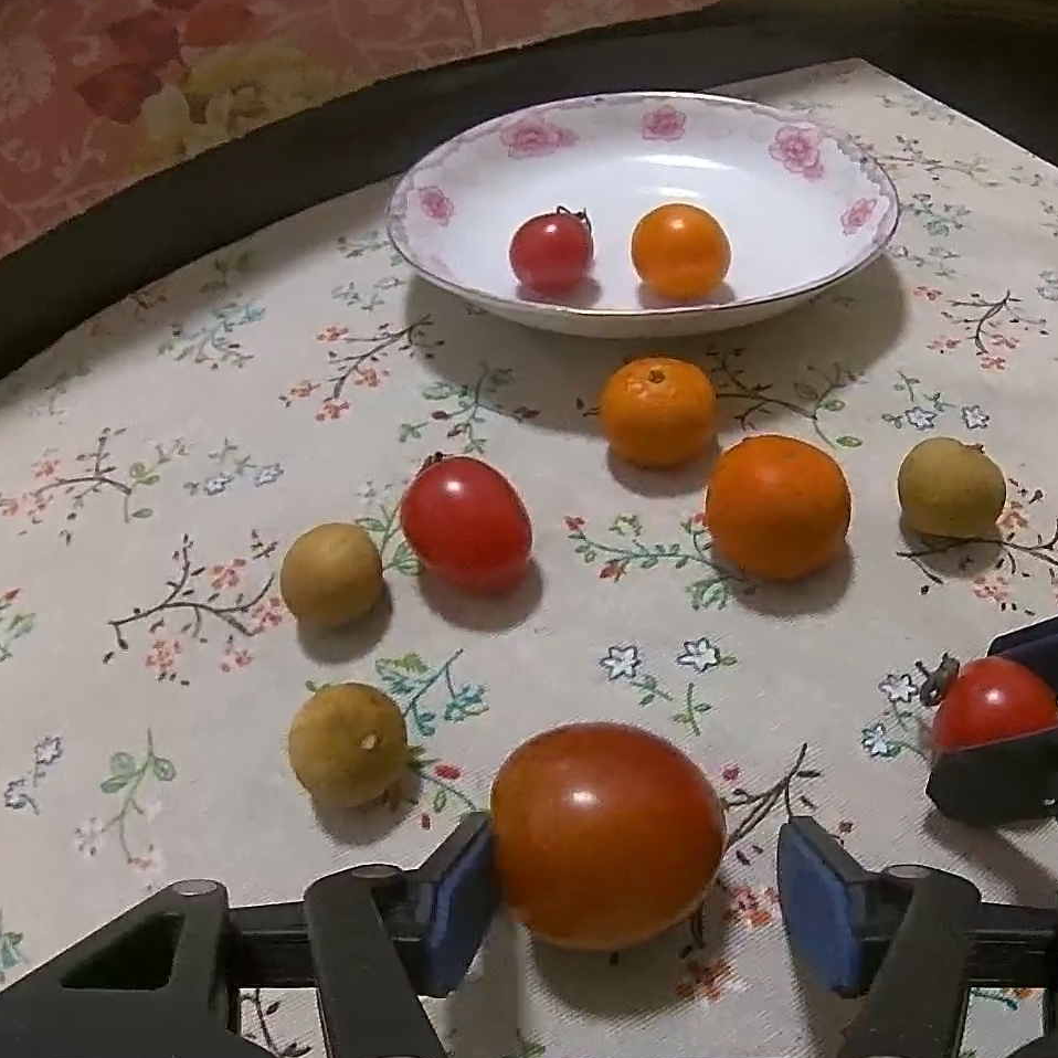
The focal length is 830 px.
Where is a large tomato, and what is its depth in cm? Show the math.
Position in the image: (607, 835)
Edges: (496, 849), (725, 823)
Size in the image = √((725 − 496)² + (849 − 823)²) = 230 px
Actual size ≈ 3.9 cm
Distance from the camera = focal length × actual size / size in the image = 830 × 3.9 / 230 = 14.1 cm
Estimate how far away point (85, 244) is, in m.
0.27
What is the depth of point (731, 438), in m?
0.23
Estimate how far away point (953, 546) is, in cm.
21.3
